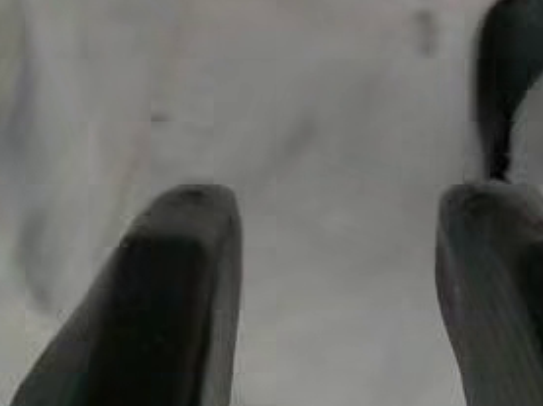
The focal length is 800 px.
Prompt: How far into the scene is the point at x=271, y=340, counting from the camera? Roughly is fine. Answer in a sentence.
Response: Its depth is about 669 millimeters.

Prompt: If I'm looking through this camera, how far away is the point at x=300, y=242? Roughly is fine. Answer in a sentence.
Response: The camera is 644 millimeters from the point at x=300, y=242.

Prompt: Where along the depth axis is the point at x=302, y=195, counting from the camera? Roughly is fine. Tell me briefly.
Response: Depth: 635 millimeters.

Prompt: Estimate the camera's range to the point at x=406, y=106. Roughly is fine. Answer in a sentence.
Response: Its depth is about 600 millimeters.

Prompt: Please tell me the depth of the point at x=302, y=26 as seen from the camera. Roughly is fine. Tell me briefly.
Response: 608 millimeters or so.

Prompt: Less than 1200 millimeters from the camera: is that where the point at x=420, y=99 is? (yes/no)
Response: yes

